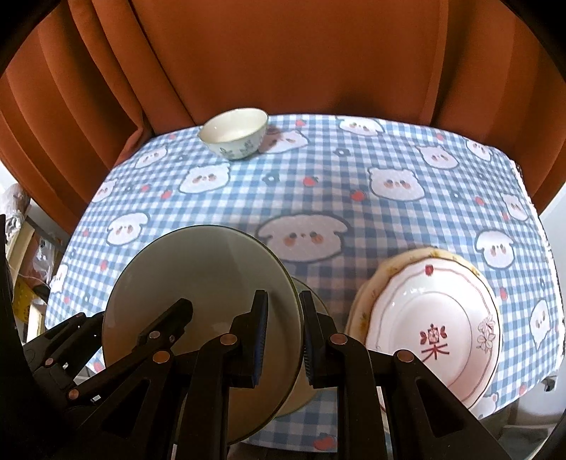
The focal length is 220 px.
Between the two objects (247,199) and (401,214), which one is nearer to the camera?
(401,214)

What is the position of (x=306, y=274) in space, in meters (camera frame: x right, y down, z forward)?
(0.031, 0.038, 0.260)

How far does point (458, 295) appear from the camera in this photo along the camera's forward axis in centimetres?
18.3

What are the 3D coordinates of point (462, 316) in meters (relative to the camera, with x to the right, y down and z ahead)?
(0.210, 0.085, 0.177)

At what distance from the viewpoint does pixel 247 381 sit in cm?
6.2

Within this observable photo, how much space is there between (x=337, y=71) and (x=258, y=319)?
472 millimetres

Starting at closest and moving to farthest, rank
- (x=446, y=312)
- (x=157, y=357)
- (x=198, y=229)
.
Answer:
1. (x=157, y=357)
2. (x=198, y=229)
3. (x=446, y=312)

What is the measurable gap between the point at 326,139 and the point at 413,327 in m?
0.36

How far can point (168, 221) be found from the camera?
33.0cm

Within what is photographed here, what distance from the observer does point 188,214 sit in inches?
13.04

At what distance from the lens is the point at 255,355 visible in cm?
7.1

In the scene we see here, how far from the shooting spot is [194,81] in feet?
1.21

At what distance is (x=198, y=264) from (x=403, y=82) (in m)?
0.50

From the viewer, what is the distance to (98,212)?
380 mm

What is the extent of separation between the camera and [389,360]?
0.227 feet

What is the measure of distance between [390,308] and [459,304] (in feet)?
0.34

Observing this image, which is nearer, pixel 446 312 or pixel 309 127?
pixel 446 312
